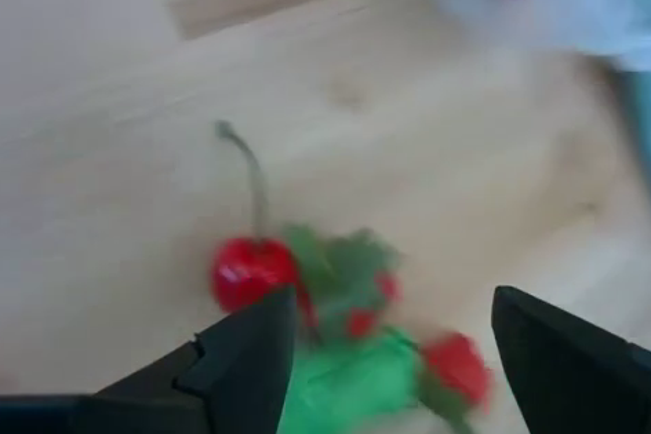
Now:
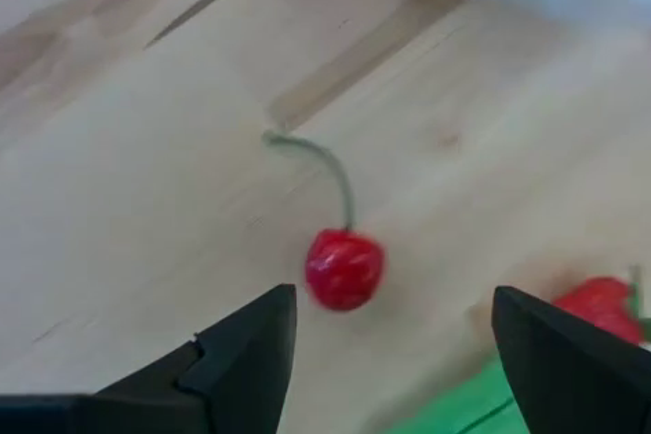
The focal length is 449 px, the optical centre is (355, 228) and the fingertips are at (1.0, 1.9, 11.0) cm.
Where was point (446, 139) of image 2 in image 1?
[346, 99]
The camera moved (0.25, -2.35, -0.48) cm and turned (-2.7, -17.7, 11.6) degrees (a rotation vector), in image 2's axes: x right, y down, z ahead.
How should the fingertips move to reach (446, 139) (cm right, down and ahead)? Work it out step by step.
Match in image 1: (346, 99)
Lens distortion: small
Without the rotation = (346, 99) rotated by (2.7, 17.7, -11.6) degrees = (458, 61)
Disparity in y = 61 - 139 = -78 px
Pixels from centre = 61 - 228 = -167 px
Depth = (focal length × move down - pixels from centre × move ahead) / disparity = (449 × (-2.35) - (-167) × (-0.48)) / (-78) = (-1055.15 - 80.16) / (-78) = -1135.31 / (-78) = 14.6 cm
Right of the camera = (x - centre x) × depth / focal length = (446 - 355) × 14.6 / 449 = 3.0 cm
Down from the camera = (y - centre y) × depth / focal length = (139 - 228) × 14.6 / 449 = -2.9 cm
Offset = (right, down, depth) - fingertips = (3.0, -2.9, 14.6) - (1.0, 1.9, 11.0) = (2.0, -4.8, 3.6) cm
Is that point where the fingertips would close? no
